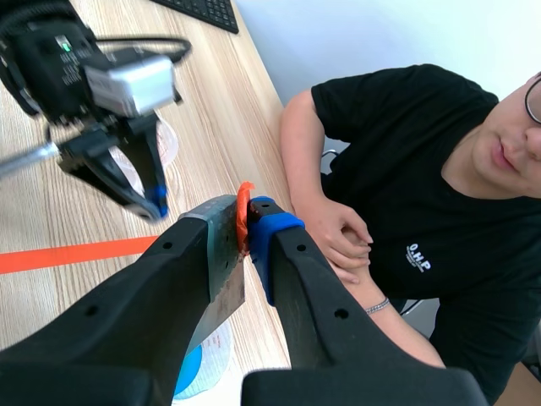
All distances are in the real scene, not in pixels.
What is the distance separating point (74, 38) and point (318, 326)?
290 millimetres

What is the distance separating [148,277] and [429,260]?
58.8 cm

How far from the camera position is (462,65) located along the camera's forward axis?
0.82 m

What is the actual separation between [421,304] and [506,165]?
1.964ft

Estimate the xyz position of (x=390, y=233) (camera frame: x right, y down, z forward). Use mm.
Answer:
(214, 61, 613)

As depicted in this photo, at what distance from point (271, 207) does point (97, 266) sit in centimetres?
31.3

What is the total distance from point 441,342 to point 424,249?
15.7 cm

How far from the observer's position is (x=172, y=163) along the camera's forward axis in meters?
0.48

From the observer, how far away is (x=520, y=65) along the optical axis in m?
0.79

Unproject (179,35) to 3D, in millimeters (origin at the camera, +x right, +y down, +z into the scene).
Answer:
(-188, -324, 645)

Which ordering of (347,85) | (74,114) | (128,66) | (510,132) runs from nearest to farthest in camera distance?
(128,66), (74,114), (510,132), (347,85)

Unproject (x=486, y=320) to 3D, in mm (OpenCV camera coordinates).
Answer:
(334, 189, 517)

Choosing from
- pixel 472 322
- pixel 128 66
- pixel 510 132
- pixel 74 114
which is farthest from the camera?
pixel 472 322

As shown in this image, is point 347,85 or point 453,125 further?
point 347,85

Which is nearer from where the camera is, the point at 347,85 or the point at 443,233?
the point at 443,233

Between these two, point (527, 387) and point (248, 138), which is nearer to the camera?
point (248, 138)

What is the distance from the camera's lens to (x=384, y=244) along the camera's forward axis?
62.8 cm

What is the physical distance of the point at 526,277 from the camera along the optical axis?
0.51 m

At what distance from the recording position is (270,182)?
0.59m

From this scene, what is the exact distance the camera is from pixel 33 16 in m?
0.23

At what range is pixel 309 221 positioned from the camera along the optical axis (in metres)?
0.54

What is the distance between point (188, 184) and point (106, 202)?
0.395 ft

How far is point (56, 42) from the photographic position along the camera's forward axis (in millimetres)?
241
